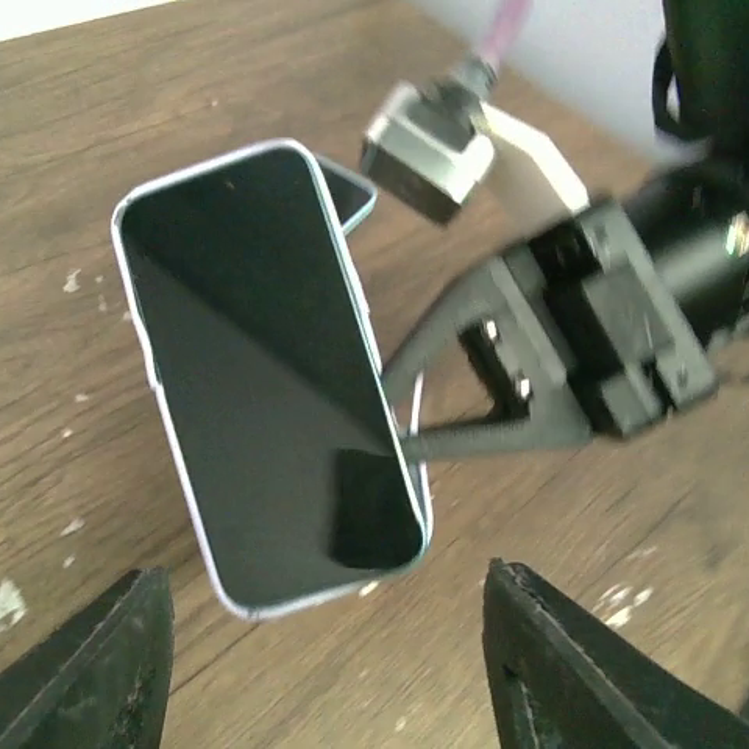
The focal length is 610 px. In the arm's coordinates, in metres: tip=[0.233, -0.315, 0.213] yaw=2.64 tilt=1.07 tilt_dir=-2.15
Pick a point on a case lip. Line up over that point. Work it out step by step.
Case lip: at (272, 612)
Going straight down, the gripper lands at: (270, 744)
Offset right in the image ≈ -0.005 m
Offset up in the image ≈ 0.028 m
Image right, in the arm's axes = (cos(yaw), sin(yaw)) = (cos(2.64), sin(2.64)) = (-0.877, 0.481)
Image up, in the arm's axes = (-sin(yaw), cos(yaw)) = (-0.481, -0.877)
Move = offset right · image right + offset up · image up = -0.005 · (-0.877, 0.481) + 0.028 · (-0.481, -0.877) = (-0.009, -0.027) m
Goal = tip + move = (0.233, -0.315) + (-0.009, -0.027) = (0.224, -0.342) m
Length of the move = √((-0.009)² + (-0.027)²) = 0.028 m
Lined up to begin with (within 0.02 m)? 0.028 ≥ 0.02, so no
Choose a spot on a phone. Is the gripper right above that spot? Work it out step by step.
Phone: at (306, 500)
Going straight down, the gripper lands at: (270, 744)
Offset right in the image ≈ 0.004 m
Offset up in the image ≈ 0.058 m
Image right, in the arm's axes = (cos(yaw), sin(yaw)) = (cos(2.64), sin(2.64)) = (-0.877, 0.481)
Image up, in the arm's axes = (-sin(yaw), cos(yaw)) = (-0.481, -0.877)
Move = offset right · image right + offset up · image up = 0.004 · (-0.877, 0.481) + 0.058 · (-0.481, -0.877) = (-0.031, -0.049) m
Goal = tip + move = (0.233, -0.315) + (-0.031, -0.049) = (0.202, -0.364) m
Length of the move = √((-0.031)² + (-0.049)²) = 0.058 m
Lined up (within 0.02 m)? 0.058 ≥ 0.02, so no
